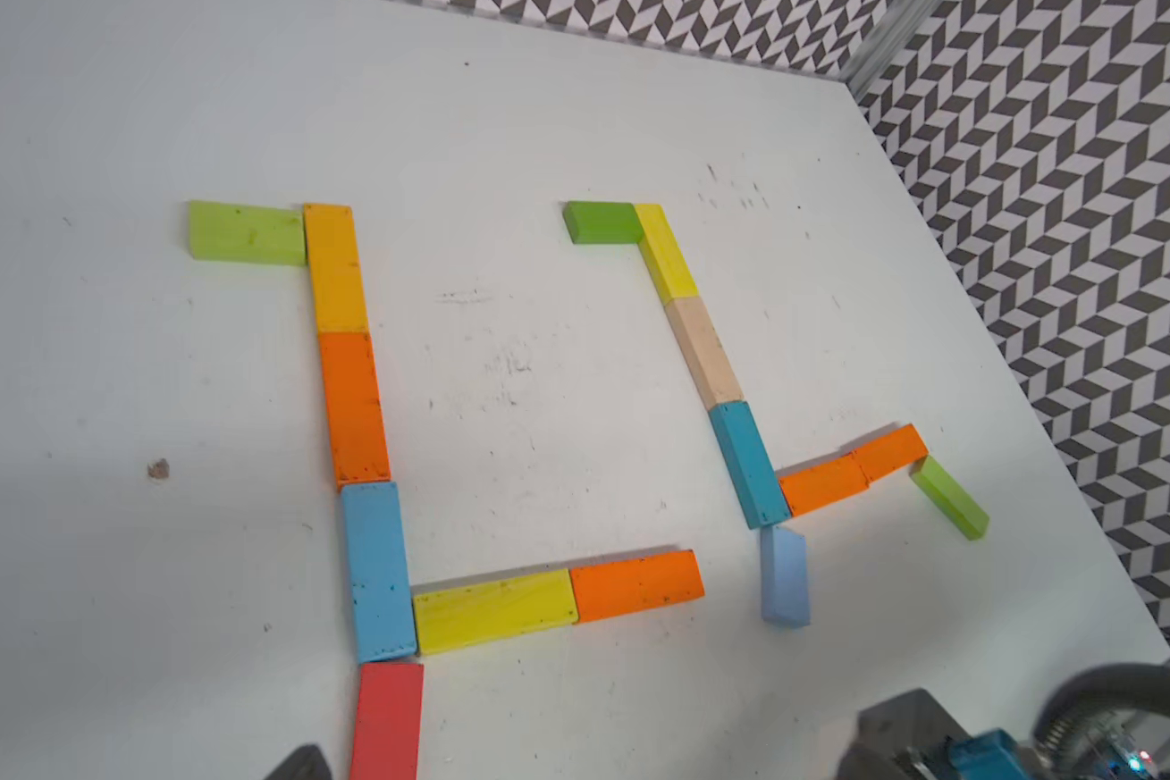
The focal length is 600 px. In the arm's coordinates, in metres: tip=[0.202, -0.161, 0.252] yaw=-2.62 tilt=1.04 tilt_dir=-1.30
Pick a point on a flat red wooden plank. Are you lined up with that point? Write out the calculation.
Flat red wooden plank: at (383, 739)
Spot straight below the gripper: (364, 776)
Gap right in the picture ~ 0.007 m
Gap up in the picture ~ 0.014 m
Picture right, in the arm's axes = (cos(yaw), sin(yaw)) = (cos(-2.62), sin(-2.62)) = (-0.867, -0.498)
Picture up, in the arm's axes = (-sin(yaw), cos(yaw)) = (0.498, -0.867)
Move = gap right * picture right + gap up * picture up = 0.007 * (-0.867, -0.498) + 0.014 * (0.498, -0.867) = (0.001, -0.016) m
Goal = tip + move = (0.202, -0.161) + (0.001, -0.016) = (0.203, -0.177) m
Length of the move = sqrt(0.001**2 + (-0.016)**2) = 0.016 m
Lined up (within 0.02 m)? 0.016 < 0.02, so yes
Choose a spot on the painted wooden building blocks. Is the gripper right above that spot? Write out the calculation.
Painted wooden building blocks: at (355, 404)
Spot straight below the gripper: (364, 776)
Gap right in the picture ~ -0.030 m
Gap up in the picture ~ 0.172 m
Picture right, in the arm's axes = (cos(yaw), sin(yaw)) = (cos(-2.62), sin(-2.62)) = (-0.867, -0.498)
Picture up, in the arm's axes = (-sin(yaw), cos(yaw)) = (0.498, -0.867)
Move = gap right * picture right + gap up * picture up = -0.030 * (-0.867, -0.498) + 0.172 * (0.498, -0.867) = (0.112, -0.134) m
Goal = tip + move = (0.202, -0.161) + (0.112, -0.134) = (0.314, -0.295) m
Length of the move = sqrt(0.112**2 + (-0.134)**2) = 0.175 m
Lined up (within 0.02 m)? 0.175 >= 0.02, so no
